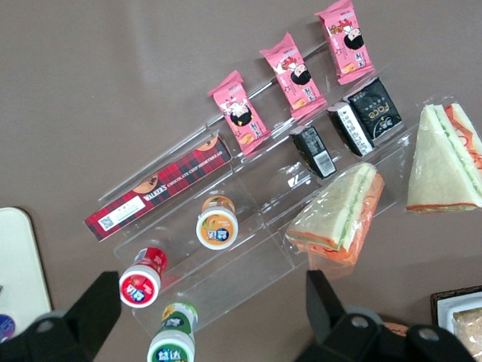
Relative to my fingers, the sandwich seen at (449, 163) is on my right.
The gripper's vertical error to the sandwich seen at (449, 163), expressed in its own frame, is 0.028 metres up.
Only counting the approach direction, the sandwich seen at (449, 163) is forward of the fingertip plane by 0.209 metres.
